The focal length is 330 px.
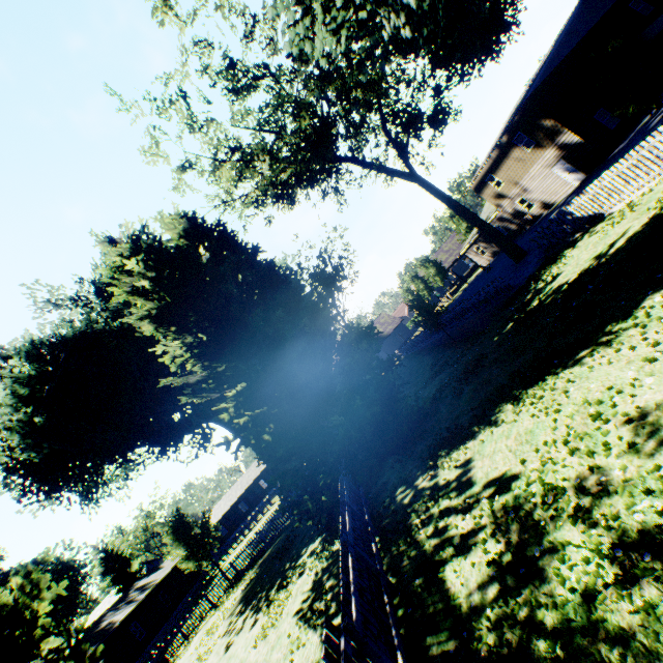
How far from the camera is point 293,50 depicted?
13.4 m

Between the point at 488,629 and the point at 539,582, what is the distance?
0.83 metres

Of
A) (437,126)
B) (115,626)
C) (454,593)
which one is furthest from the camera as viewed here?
(115,626)

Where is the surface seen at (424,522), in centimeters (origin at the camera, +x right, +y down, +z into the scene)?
(199, 410, 711)

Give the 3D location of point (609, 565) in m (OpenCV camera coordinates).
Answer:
(2.84, 2.39, 3.39)

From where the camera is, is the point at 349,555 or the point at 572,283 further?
the point at 572,283

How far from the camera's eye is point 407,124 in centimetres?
2227

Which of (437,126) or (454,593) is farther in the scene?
(437,126)

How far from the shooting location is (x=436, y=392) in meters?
14.8

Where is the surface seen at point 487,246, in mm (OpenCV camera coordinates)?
(18225, -9990, 38750)

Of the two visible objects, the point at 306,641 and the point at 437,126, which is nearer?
the point at 306,641

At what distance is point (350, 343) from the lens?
26.7 metres

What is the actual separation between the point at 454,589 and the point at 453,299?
42.8 meters

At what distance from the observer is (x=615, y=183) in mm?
11641

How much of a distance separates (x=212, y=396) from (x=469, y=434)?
30.8 ft

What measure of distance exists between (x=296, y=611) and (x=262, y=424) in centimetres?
583

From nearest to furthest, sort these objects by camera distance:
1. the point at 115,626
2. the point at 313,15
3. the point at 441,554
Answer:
the point at 441,554, the point at 313,15, the point at 115,626

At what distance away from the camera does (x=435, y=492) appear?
7.58 meters

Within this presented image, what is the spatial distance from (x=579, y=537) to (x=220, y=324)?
12.0 meters

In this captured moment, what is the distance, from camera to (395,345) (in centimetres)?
6700

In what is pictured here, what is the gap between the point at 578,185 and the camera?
24.7m

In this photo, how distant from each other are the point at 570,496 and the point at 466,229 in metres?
52.2

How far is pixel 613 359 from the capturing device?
5.81 metres
